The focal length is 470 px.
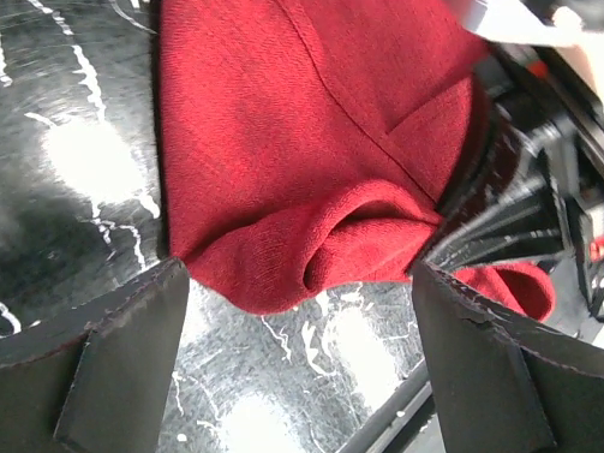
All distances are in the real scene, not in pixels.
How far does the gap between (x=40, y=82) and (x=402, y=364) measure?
248 millimetres

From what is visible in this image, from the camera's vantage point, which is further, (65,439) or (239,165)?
(239,165)

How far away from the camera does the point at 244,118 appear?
0.666ft

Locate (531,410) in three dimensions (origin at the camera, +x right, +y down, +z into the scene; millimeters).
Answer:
(38, 30, 77)

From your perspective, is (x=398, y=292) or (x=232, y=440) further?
(x=398, y=292)

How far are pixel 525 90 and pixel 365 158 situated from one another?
0.092 metres

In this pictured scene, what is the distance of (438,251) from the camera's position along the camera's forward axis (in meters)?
0.237

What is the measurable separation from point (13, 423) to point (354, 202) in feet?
0.504

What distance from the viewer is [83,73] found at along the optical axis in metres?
0.170

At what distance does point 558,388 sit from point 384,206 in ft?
0.503

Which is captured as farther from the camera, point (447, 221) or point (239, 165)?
point (447, 221)

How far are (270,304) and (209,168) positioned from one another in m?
0.061

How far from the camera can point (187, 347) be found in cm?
20.9

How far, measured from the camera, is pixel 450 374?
0.377ft

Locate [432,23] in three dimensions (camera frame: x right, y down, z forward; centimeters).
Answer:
(7.7, -12.0, 27.0)

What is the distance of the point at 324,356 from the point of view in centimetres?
25.7

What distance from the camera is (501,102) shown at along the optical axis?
172 mm

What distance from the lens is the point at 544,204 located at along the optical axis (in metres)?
0.211

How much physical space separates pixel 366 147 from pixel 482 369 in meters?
0.165

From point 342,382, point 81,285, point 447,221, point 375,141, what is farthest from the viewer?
point 342,382

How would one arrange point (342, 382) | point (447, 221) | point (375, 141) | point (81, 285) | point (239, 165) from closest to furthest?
point (81, 285), point (239, 165), point (447, 221), point (375, 141), point (342, 382)

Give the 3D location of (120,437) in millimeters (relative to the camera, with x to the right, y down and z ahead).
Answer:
(-36, 42, 95)

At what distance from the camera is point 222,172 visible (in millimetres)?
199
